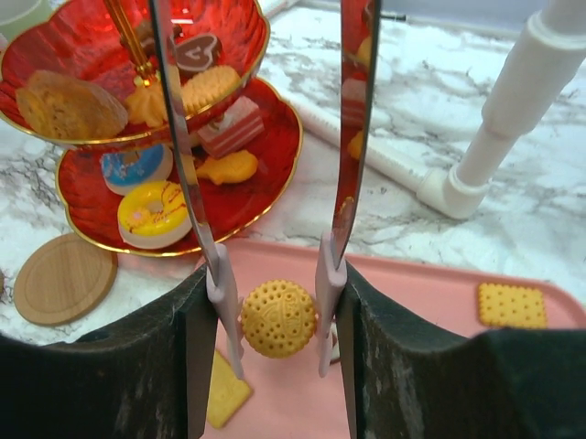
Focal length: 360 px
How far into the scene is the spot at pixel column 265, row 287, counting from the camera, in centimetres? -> 22.9 cm
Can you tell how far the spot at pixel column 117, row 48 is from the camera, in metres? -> 0.301 m
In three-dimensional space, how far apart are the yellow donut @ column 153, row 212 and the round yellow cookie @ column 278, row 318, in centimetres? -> 15.7 cm
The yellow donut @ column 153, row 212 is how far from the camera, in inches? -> 12.1 in
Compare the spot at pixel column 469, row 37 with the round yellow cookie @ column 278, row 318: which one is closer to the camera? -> the round yellow cookie @ column 278, row 318
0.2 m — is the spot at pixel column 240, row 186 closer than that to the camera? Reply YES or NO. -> NO
